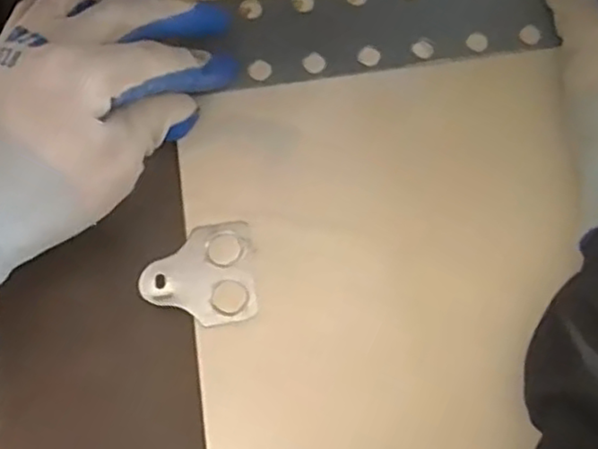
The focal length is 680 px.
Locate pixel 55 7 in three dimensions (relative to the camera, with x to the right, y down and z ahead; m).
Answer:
(-0.114, -0.102, 0.325)

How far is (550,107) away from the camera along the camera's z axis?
1.088ft

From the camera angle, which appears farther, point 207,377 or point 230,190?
point 230,190

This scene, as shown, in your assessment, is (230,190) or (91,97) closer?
(91,97)

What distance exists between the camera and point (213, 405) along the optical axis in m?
0.302

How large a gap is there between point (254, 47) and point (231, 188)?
0.271ft

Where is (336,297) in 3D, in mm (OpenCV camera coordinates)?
(18, 34, 313)

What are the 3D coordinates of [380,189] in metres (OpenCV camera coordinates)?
(0.040, -0.017, 0.329)

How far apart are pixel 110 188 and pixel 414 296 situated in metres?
0.146

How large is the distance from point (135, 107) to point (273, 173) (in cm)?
7.3

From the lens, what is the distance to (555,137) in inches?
12.80

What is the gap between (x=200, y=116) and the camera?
1.157 ft

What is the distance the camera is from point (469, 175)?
323 mm

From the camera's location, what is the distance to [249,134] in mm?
348

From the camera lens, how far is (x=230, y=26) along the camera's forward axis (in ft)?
1.207

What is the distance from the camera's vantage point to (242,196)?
33.7 cm

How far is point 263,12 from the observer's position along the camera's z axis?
37.7cm

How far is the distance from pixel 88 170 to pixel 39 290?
0.213ft

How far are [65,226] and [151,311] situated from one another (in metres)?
0.054
